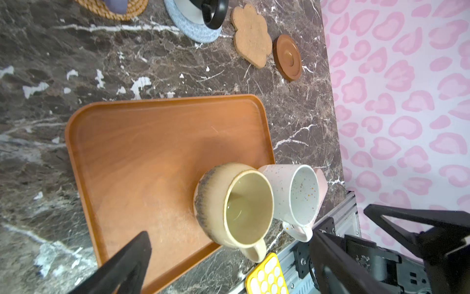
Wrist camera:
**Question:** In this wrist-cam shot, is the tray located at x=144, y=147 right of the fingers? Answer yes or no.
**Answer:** No.

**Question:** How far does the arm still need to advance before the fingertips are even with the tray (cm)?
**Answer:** ~13.2 centimeters.

